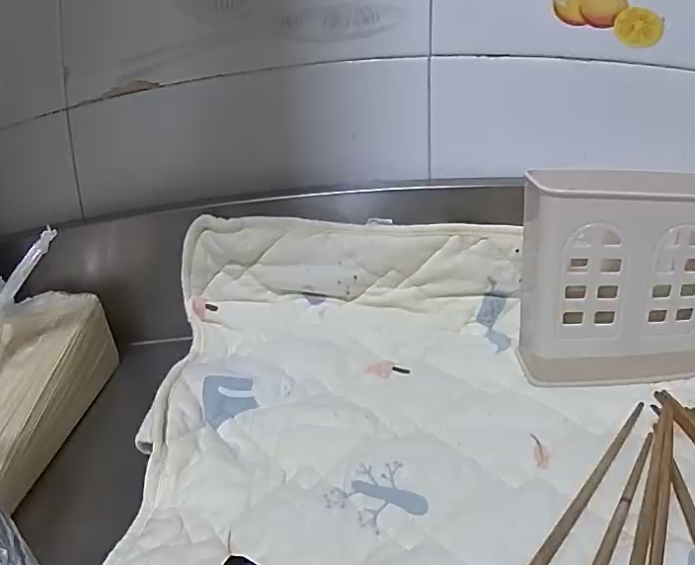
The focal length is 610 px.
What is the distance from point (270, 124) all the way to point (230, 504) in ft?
1.036

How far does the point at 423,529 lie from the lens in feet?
0.975

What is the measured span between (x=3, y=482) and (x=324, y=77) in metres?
0.387

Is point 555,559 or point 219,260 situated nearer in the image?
point 555,559

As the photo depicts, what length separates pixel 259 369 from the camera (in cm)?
44.6

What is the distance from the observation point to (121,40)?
48.9 cm

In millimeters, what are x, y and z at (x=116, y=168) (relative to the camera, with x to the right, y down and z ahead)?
(-219, -110, 535)

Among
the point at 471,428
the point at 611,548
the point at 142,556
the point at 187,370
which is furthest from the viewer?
the point at 187,370

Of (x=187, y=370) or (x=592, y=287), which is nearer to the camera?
(x=592, y=287)

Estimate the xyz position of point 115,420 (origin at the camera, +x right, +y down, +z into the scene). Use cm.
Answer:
(-18.9, 9.8, 45.0)

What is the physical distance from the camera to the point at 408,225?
506 millimetres

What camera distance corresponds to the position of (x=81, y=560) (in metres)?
0.313

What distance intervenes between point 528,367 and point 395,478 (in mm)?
145

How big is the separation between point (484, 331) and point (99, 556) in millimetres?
336

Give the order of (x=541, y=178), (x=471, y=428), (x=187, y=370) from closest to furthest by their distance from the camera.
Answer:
(x=471, y=428)
(x=541, y=178)
(x=187, y=370)

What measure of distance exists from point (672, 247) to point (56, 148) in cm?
53.4

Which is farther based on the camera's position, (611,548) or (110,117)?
(110,117)

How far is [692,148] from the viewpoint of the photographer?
0.485 metres

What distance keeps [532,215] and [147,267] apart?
340 millimetres

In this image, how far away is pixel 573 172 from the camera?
0.406m

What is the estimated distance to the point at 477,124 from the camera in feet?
1.639

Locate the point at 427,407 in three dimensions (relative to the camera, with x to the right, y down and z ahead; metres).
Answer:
(0.053, 0.083, 0.398)

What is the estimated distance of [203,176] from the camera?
21.01 inches
